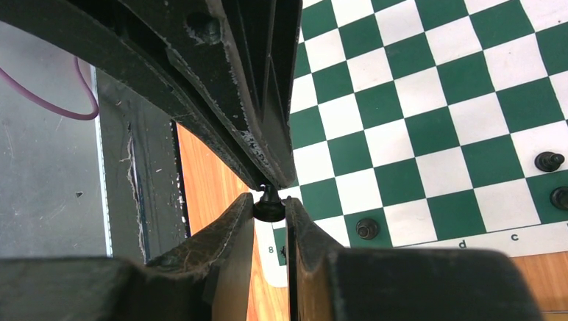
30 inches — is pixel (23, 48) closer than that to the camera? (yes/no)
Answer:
yes
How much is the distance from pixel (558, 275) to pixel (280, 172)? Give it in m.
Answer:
It comes to 0.246 meters.
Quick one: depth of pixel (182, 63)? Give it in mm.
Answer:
The camera is 83 millimeters from pixel (182, 63).
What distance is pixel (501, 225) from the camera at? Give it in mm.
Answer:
250 millimeters or so.
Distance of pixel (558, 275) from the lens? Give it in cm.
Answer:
Roughly 23.4 centimeters.
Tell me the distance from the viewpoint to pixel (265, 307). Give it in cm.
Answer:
I'd say 31.8 centimeters.
